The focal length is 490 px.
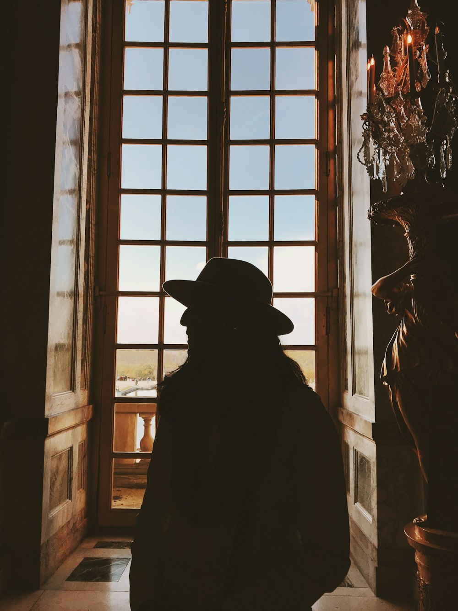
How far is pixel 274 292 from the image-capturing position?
330 centimetres

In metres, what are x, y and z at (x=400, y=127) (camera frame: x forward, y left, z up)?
(1.88, -0.65, 0.68)

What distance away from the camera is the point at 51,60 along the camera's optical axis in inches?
108

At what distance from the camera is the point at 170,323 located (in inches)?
132

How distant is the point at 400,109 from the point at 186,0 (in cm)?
241

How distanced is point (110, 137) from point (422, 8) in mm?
2093

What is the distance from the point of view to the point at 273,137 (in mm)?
3447

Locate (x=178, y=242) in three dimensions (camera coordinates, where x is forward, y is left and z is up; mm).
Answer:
(3385, 345, 435)

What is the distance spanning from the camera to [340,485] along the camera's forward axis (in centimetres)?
90

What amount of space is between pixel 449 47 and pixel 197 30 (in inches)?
73.9

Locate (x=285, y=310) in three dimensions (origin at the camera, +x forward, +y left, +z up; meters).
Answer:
(3.34, -0.38, -0.03)

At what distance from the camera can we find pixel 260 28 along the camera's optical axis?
3518mm

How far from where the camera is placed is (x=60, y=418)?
2668mm

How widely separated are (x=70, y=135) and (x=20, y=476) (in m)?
1.94

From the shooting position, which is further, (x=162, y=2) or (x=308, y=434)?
(x=162, y=2)

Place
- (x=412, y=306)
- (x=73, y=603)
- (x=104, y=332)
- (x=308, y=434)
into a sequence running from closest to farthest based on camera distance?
(x=308, y=434)
(x=412, y=306)
(x=73, y=603)
(x=104, y=332)

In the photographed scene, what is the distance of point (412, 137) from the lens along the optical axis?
188 centimetres

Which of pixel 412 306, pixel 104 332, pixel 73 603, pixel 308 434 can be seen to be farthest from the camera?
pixel 104 332

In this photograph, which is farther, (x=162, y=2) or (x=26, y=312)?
(x=162, y=2)

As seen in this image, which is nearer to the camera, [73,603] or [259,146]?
[73,603]

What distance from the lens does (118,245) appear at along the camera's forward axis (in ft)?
11.2

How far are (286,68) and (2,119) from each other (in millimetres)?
1952

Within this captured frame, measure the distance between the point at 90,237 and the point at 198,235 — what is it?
726 mm
